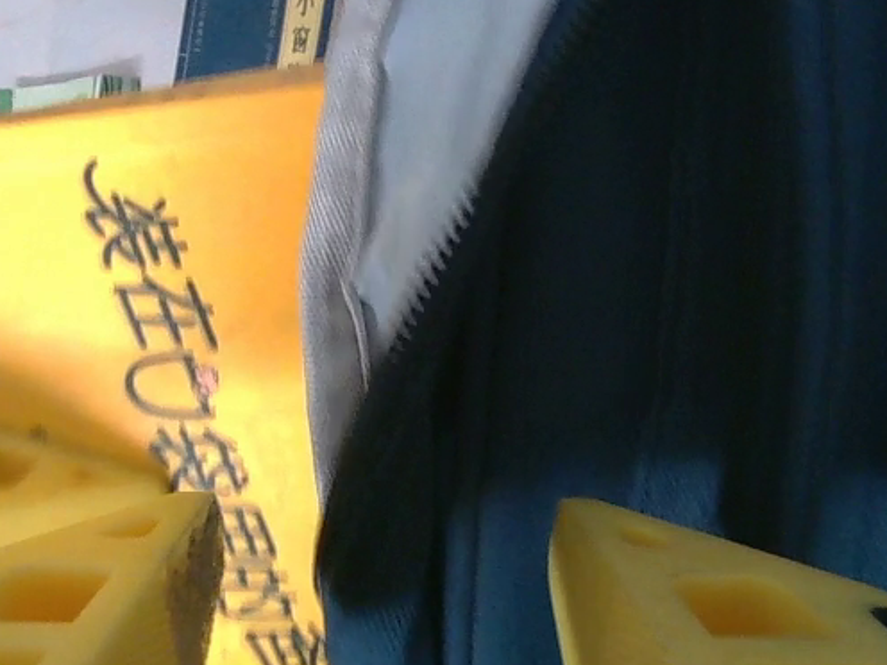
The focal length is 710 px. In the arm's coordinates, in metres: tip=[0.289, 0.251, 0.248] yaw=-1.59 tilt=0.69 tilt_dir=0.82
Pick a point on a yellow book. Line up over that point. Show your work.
Yellow book: at (72, 276)
Where the gripper would land: (458, 484)
Gap right in the image ≈ -0.058 m
Gap up in the image ≈ 0.033 m
Image right, in the arm's axes = (cos(yaw), sin(yaw)) = (cos(-1.59), sin(-1.59)) = (-0.019, -1.000)
Image up, in the arm's axes = (-sin(yaw), cos(yaw)) = (1.000, -0.019)
Move = gap right * image right + gap up * image up = -0.058 * (-0.019, -1.000) + 0.033 * (1.000, -0.019) = (0.034, 0.057) m
Target = tip + move = (0.289, 0.251) + (0.034, 0.057) = (0.323, 0.308) m
Distance to move = sqrt(0.034^2 + 0.057^2) = 0.066 m
Already lined up (within 0.02 m)? 0.066 >= 0.02, so no
